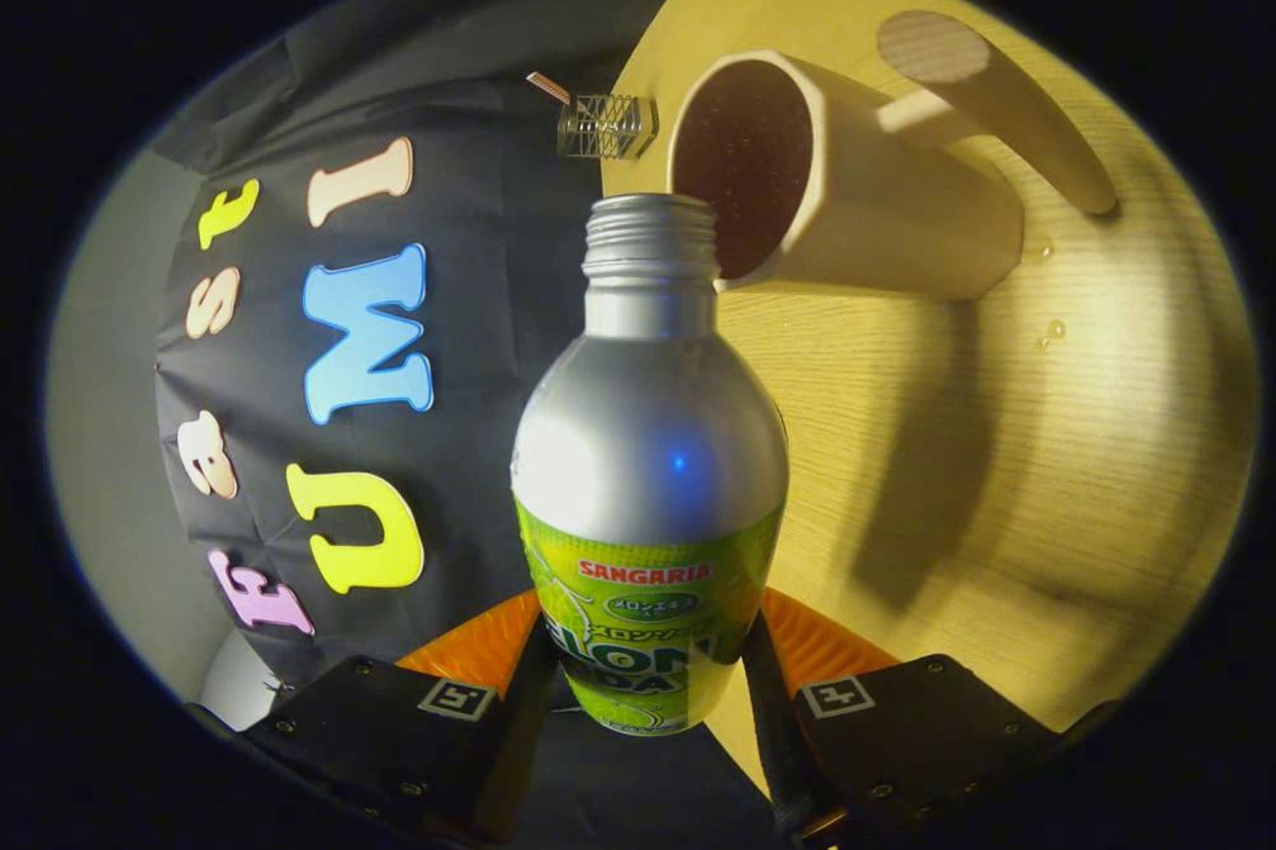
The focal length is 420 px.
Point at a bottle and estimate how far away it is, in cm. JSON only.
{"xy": [648, 460], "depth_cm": 7.3}
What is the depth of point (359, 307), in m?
0.61
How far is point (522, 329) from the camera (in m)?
0.70
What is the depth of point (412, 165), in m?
0.58
